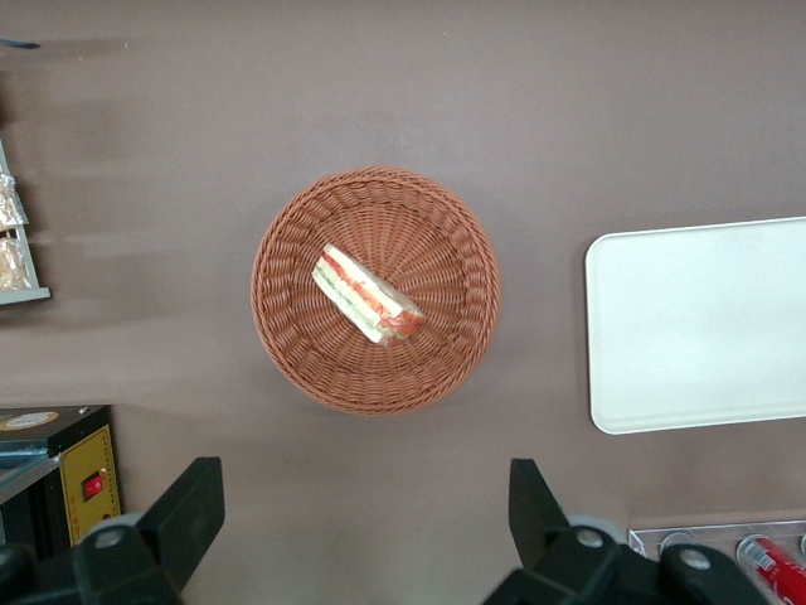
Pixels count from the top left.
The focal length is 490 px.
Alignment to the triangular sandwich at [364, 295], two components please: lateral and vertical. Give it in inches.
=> left: 1.2 inches / up: 0.2 inches
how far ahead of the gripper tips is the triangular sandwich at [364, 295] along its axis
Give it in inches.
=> 14.7 inches
